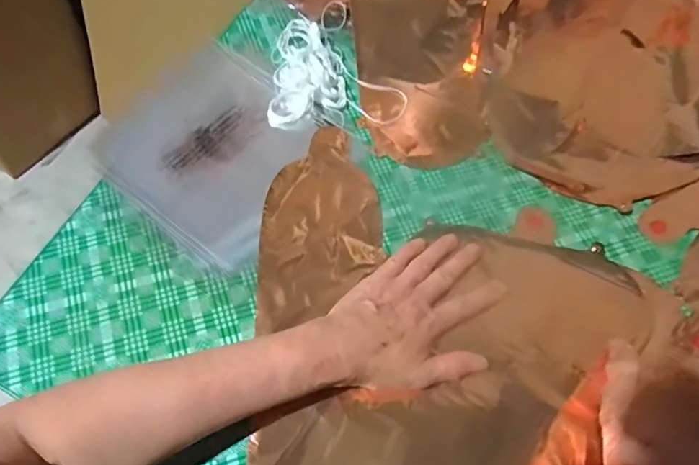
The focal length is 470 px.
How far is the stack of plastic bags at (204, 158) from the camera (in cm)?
49.6
